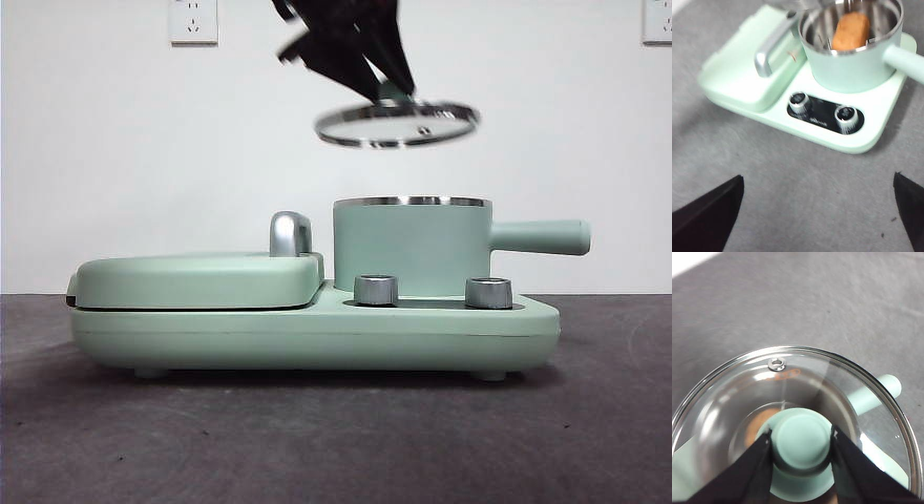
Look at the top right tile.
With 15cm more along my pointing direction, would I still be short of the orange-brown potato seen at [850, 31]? yes
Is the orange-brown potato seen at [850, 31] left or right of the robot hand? right
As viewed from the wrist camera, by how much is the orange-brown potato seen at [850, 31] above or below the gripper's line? up 7.4cm
